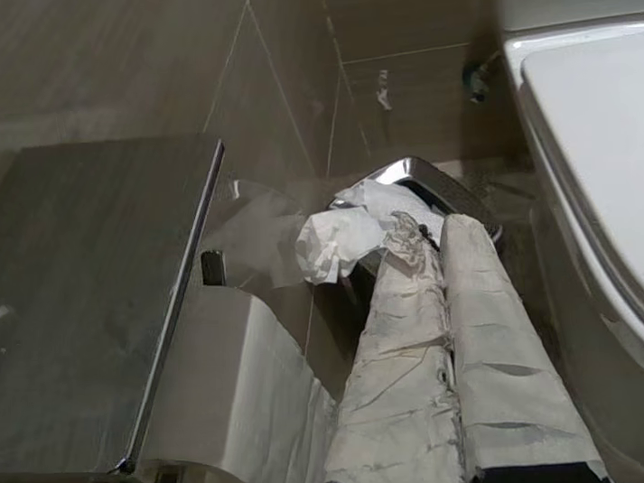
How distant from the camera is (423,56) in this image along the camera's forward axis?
1064 mm

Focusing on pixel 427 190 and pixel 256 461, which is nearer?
pixel 256 461

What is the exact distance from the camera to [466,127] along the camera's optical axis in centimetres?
117.4

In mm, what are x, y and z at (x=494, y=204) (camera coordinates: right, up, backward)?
(345, 73, -1143)

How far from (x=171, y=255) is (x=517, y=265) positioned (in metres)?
0.892

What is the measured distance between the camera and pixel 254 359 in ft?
1.050

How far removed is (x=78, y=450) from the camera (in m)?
0.190

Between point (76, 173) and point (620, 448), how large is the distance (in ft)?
2.585

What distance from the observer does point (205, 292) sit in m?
0.329

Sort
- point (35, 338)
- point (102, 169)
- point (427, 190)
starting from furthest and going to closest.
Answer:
point (427, 190) → point (102, 169) → point (35, 338)

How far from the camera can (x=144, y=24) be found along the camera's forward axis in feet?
1.364

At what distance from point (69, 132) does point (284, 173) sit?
37.0 centimetres

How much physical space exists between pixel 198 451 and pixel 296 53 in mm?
618

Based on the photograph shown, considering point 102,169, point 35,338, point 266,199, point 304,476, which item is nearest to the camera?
point 35,338

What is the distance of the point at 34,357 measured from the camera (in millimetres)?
217

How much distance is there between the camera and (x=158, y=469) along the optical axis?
0.900 feet

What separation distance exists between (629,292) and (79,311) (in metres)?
0.422

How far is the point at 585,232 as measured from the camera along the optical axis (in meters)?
0.528

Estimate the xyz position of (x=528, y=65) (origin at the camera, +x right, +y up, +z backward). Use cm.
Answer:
(23.5, 20.0, -65.2)

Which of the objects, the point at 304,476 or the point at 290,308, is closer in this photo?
the point at 304,476

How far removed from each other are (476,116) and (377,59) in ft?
0.768

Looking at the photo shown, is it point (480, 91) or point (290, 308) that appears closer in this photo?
point (290, 308)

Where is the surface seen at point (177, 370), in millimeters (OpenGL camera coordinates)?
(-72, -66, -300)
